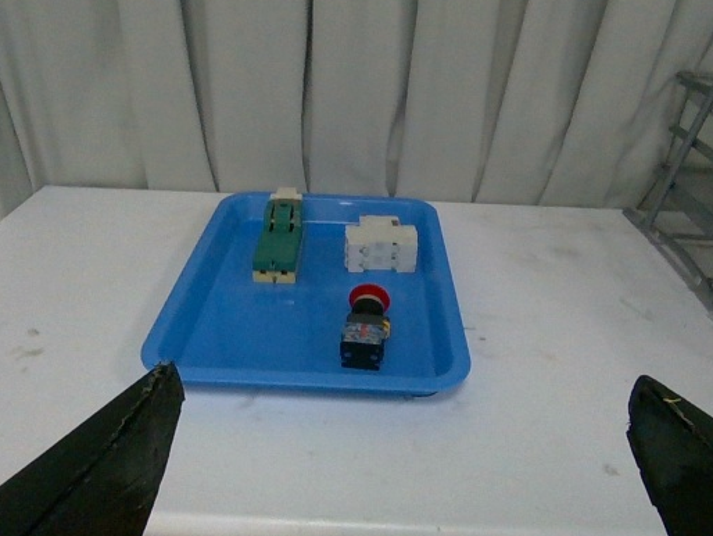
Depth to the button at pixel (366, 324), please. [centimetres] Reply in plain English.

Roughly 47.4 cm.

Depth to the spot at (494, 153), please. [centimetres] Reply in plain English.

Roughly 69.6 cm.

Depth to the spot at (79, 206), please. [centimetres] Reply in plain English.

Roughly 71.6 cm.

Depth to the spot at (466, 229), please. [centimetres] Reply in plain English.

Roughly 68.8 cm.

